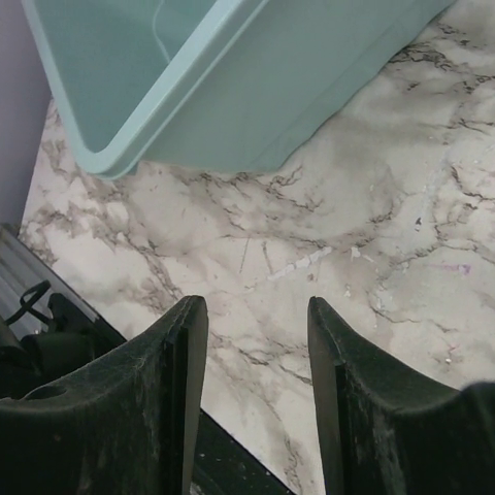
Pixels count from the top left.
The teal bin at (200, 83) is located eleven centimetres from the end effector's fingertips.
